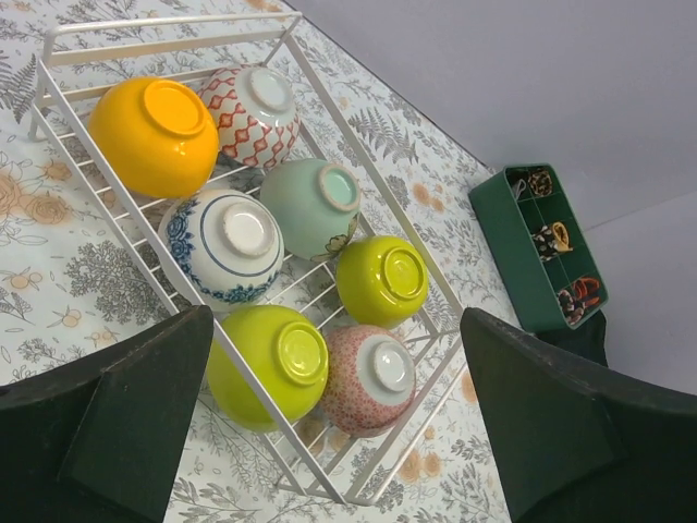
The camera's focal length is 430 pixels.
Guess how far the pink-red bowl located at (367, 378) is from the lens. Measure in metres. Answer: 0.392 m.
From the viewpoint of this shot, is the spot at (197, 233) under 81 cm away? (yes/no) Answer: Yes.
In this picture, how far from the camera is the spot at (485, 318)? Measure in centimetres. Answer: 13.1 cm.
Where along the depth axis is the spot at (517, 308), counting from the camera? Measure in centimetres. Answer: 76.7 cm.
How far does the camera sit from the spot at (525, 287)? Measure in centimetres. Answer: 74.6 cm.
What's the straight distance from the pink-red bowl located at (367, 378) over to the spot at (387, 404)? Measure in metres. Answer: 0.031 m.
